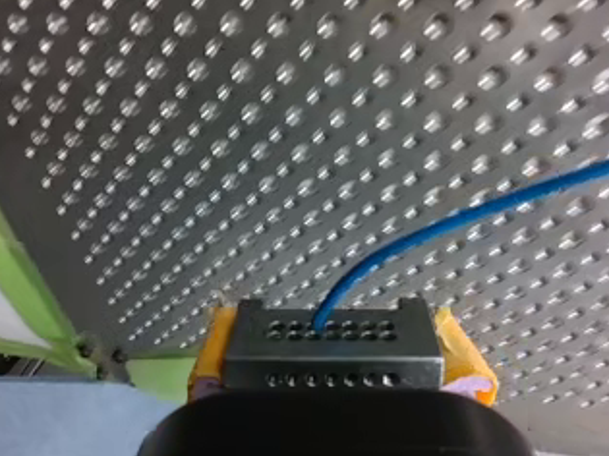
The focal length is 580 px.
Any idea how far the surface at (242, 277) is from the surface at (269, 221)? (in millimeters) About 55 millimeters
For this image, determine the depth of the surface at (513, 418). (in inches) About 14.6 inches
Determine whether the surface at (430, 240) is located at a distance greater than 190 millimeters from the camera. Yes
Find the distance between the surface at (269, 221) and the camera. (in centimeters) About 30.6 centimeters
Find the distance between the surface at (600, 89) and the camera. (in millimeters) About 214 millimeters
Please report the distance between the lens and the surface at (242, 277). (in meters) About 0.346 meters
